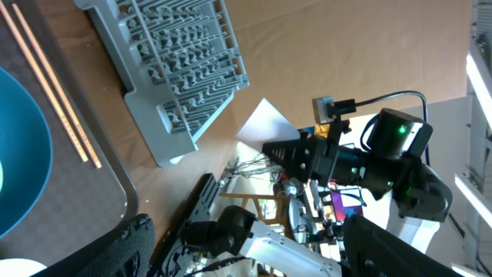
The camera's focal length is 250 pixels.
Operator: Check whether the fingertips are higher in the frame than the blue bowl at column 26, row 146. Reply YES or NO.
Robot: NO
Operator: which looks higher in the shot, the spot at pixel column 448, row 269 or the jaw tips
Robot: the jaw tips
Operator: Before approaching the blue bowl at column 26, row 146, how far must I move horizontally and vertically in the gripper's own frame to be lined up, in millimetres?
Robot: 253 mm left and 60 mm down
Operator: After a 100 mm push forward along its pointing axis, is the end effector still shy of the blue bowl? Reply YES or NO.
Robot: YES
